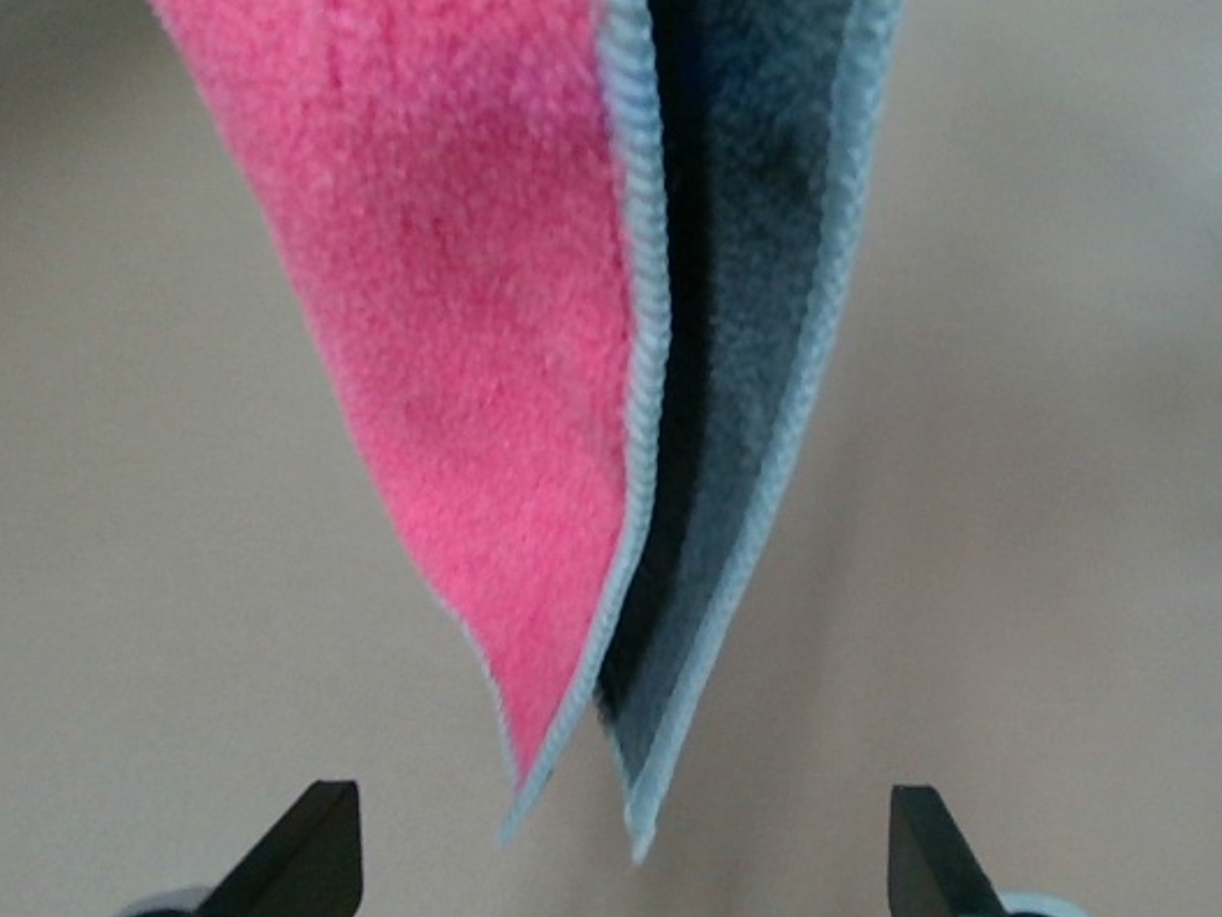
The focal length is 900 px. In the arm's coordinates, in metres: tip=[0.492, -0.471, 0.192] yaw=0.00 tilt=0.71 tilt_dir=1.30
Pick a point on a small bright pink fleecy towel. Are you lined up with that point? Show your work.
Small bright pink fleecy towel: at (392, 52)
Going straight down, the gripper lands at: (629, 805)
Error right in the image ≈ -0.048 m
Error up in the image ≈ 0.067 m
Image right, in the arm's axes = (cos(yaw), sin(yaw)) = (cos(0.00), sin(0.00)) = (1.000, 0.000)
Image up, in the arm's axes = (-sin(yaw), cos(yaw)) = (0.000, 1.000)
Move = error right × image right + error up × image up = -0.048 × (1.000, 0.000) + 0.067 × (0.000, 1.000) = (-0.048, 0.067) m
New position = tip + move = (0.492, -0.471) + (-0.048, 0.067) = (0.444, -0.404) m
Length of the move = √((-0.048)² + 0.067²) = 0.082 m
Lined up (within 0.02 m)? 0.082 ≥ 0.02, so no
